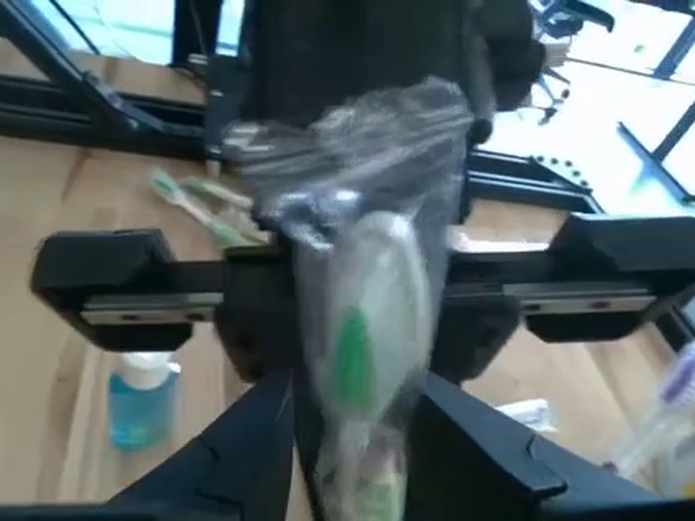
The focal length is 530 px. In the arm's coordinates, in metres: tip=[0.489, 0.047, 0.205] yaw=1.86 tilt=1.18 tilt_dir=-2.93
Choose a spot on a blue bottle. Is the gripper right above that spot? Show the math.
Blue bottle: pixel (145, 400)
Where the gripper would land: below the image
Offset right in the image ≈ -0.063 m
Offset up in the image ≈ 0.086 m
Image right, in the arm's axes = (cos(yaw), sin(yaw)) = (cos(1.86), sin(1.86)) = (-0.285, 0.958)
Image up, in the arm's axes = (-sin(yaw), cos(yaw)) = (-0.958, -0.285)
Move = offset right × image right + offset up × image up = -0.063 × (-0.285, 0.958) + 0.086 × (-0.958, -0.285) = (-0.064, -0.085) m
New position = tip + move = (0.489, 0.047) + (-0.064, -0.085) = (0.425, -0.038) m
Distance to move = √((-0.064)² + (-0.085)²) = 0.106 m
Lined up (within 0.02 m)? 0.106 ≥ 0.02, so no
